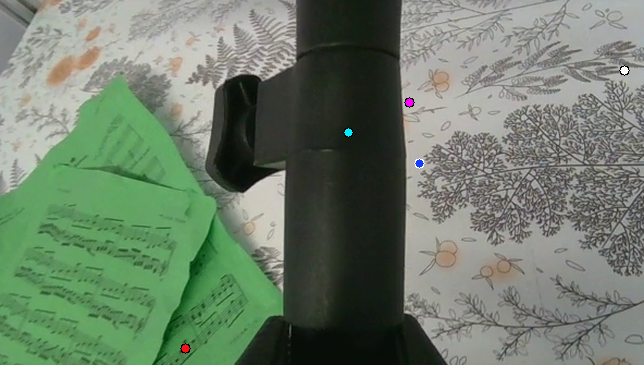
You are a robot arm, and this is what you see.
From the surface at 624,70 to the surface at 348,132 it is 24.3 centimeters.
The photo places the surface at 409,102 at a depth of 30.5 centimeters.
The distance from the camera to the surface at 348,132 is 8.2 centimeters.
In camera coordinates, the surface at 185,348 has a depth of 29.3 centimeters.
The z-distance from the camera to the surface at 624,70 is 25.3 centimeters.
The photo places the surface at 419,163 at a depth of 28.3 centimeters.
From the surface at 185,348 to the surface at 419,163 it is 18.5 centimeters.
